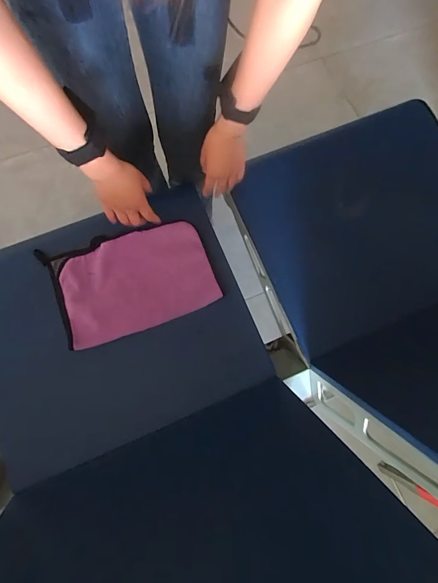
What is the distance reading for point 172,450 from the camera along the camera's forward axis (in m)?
0.534

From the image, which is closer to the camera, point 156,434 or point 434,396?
point 156,434

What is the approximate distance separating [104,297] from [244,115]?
391 millimetres

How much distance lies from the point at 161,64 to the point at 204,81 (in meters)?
0.070

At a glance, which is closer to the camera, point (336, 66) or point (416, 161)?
point (416, 161)

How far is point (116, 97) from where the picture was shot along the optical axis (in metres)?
0.498

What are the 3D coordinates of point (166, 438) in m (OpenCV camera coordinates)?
(-0.091, 0.256, 0.546)

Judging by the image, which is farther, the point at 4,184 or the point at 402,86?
the point at 402,86

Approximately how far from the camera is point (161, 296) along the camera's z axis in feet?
1.992

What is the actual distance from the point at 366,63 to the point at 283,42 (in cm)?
126.4

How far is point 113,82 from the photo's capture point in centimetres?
48.2

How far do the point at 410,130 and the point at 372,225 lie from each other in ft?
0.724

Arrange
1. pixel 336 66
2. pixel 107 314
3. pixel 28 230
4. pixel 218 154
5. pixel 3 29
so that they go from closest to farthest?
pixel 3 29 < pixel 218 154 < pixel 107 314 < pixel 28 230 < pixel 336 66

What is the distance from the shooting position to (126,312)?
0.595 metres

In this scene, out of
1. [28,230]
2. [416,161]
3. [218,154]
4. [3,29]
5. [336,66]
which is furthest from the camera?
[336,66]

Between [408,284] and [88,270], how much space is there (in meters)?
0.687

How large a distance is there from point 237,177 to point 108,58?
26.5 cm

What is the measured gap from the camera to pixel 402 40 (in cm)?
132.6

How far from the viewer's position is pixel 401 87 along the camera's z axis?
1256mm

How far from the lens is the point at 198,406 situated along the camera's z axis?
1.893 feet

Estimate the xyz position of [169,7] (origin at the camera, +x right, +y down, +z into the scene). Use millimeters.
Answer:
(-63, -367, 406)

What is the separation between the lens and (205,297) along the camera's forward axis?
602mm

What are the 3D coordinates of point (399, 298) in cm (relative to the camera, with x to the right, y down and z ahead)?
(41.3, 1.7, 72.1)
